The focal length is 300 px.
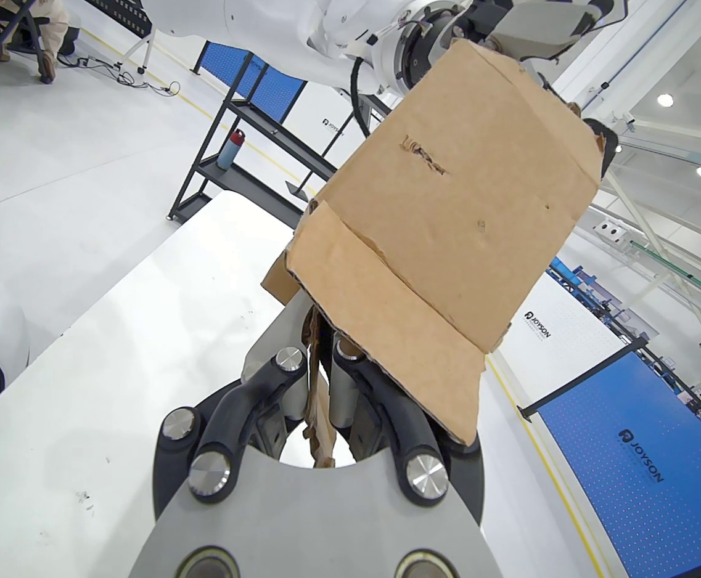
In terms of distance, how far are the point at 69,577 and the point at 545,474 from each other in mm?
2881

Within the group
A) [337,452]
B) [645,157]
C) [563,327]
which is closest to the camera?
[337,452]

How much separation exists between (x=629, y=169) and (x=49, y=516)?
5.737 meters

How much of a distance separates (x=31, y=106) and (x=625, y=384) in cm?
404.6

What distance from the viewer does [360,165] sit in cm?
11.0

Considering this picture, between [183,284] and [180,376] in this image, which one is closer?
[180,376]

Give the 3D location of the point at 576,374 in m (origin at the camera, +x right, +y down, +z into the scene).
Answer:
(1.931, 0.746, 2.631)

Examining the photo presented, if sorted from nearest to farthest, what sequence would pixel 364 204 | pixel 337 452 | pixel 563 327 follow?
pixel 364 204, pixel 337 452, pixel 563 327

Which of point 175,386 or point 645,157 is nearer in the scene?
point 175,386

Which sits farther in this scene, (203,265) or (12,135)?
(12,135)

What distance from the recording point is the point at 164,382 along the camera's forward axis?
0.285m

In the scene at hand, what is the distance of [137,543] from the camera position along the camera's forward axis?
0.199 m

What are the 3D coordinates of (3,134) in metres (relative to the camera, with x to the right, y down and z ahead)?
(-1.323, -0.588, 0.949)

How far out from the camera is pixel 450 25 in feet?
0.638

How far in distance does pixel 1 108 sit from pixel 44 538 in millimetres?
1764

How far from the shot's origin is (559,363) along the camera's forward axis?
9.136 ft

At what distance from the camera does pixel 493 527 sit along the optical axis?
1.497 m

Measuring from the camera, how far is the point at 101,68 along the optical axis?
1789 millimetres

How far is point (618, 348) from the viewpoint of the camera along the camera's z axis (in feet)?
8.288

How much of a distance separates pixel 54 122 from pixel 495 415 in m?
3.239

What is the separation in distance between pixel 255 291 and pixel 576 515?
9.393 feet

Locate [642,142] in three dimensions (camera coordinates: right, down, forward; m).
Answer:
(3.490, -1.742, 3.413)

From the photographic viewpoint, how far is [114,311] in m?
0.292
